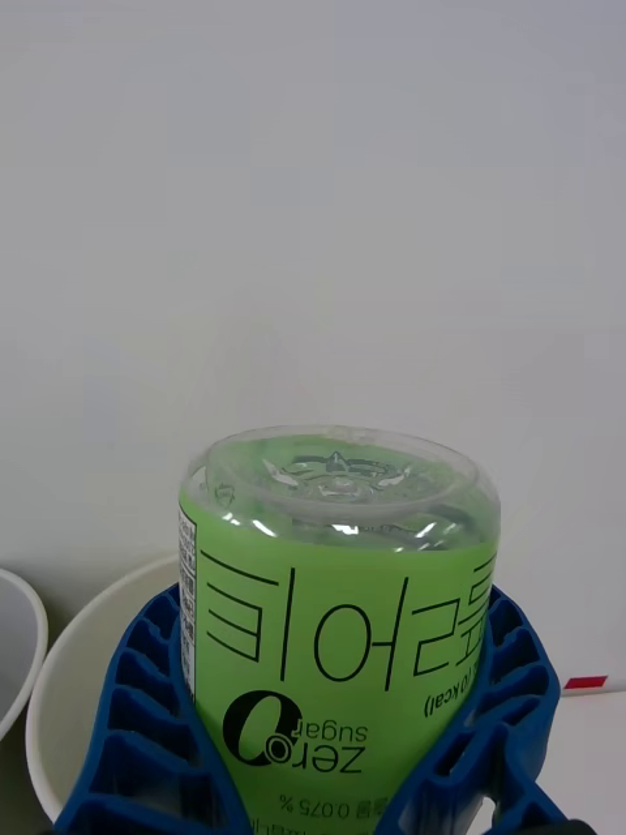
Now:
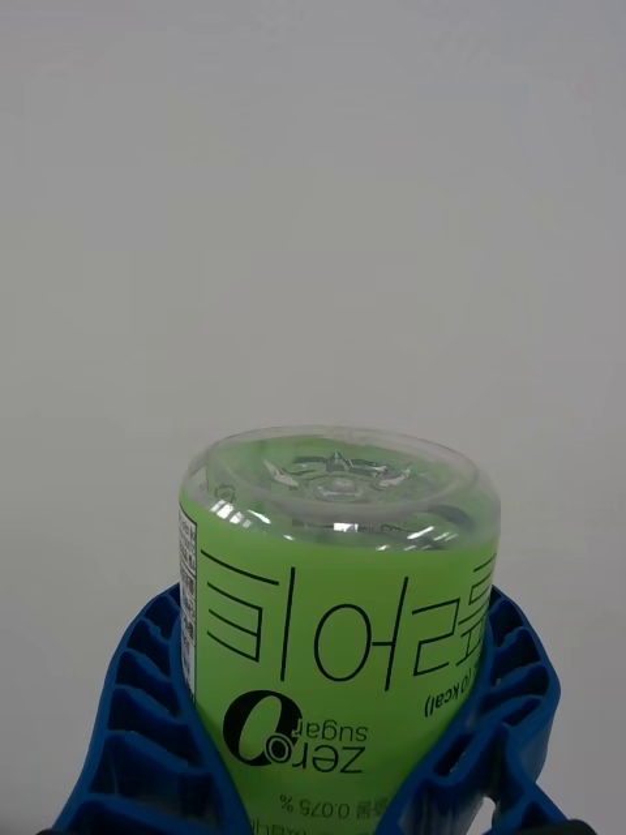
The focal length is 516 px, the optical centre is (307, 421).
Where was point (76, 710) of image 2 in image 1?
[59, 459]
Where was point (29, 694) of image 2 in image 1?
[23, 455]
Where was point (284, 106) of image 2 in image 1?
out of view
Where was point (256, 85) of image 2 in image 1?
out of view
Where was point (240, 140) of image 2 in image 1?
out of view
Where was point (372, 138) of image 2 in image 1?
out of view
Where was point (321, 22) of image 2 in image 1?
out of view
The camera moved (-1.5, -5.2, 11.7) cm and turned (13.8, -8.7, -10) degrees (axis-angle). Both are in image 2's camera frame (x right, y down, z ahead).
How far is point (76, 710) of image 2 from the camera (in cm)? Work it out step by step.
Match in image 1: (59, 459)
Lens distortion: small
With the camera's turn undone = (59, 459) rotated by (-13.8, 8.7, 10) degrees = (129, 545)
Shift in y = 545 - 710 = -165 px
Pixels from centre = 545 - 421 = 124 px
Depth = (focal length * move down - pixels from centre * move ahead) / shift = (516 * (-5.2) - 124 * 11.7) / (-165) = (-2683.2 - 1450.8) / (-165) = -4134 / (-165) = 25.1 cm
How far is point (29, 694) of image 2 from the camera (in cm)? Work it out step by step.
Match in image 1: (23, 455)
Lens distortion: small
With the camera's turn undone = (23, 455) rotated by (-13.8, 8.7, 10) degrees = (98, 534)
Shift in y = 534 - 694 = -160 px
Pixels from centre = 534 - 421 = 113 px
Depth = (focal length * move down - pixels from centre * move ahead) / shift = (516 * (-5.2) - 113 * 11.7) / (-160) = (-2683.2 - 1322.1) / (-160) = -4005.3 / (-160) = 25.0 cm
